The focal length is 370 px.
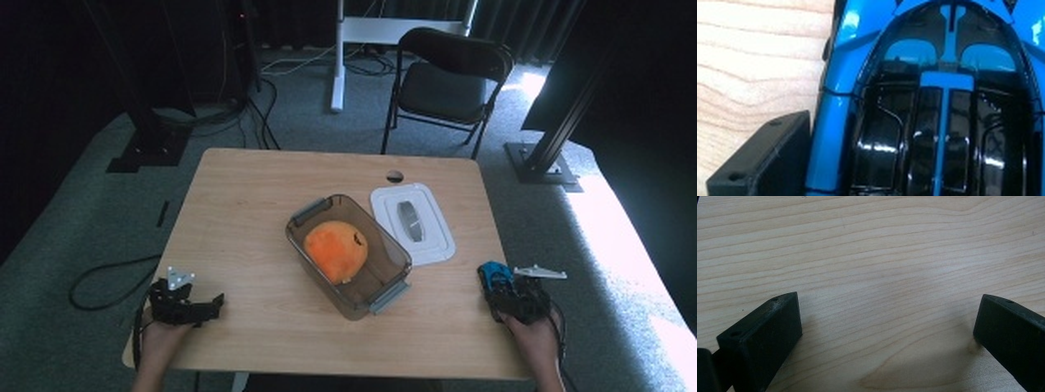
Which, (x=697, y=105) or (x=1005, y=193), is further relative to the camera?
(x=697, y=105)

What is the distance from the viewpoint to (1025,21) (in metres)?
0.085

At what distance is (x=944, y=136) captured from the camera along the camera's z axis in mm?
76

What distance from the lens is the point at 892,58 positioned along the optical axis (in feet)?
0.280

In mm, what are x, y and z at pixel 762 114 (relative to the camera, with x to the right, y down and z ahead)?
(-35, 5, 120)

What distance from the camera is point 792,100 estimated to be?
0.121m

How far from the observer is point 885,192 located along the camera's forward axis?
0.075 metres

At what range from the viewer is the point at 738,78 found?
12.7 cm

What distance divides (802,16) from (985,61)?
0.075 metres

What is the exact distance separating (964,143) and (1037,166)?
1.6 cm

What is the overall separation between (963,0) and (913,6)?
12 mm

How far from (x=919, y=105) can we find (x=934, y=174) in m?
0.015

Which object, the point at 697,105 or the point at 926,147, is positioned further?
the point at 697,105

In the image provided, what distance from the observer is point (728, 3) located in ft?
0.462

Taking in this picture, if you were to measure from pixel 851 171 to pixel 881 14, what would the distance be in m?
0.038

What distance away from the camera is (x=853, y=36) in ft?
0.285

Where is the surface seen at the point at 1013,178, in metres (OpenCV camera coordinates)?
(0.030, 0.017, 0.074)

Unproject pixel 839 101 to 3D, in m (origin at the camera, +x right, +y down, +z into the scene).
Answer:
(-0.007, 0.001, 0.082)

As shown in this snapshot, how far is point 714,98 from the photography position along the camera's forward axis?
0.410 ft
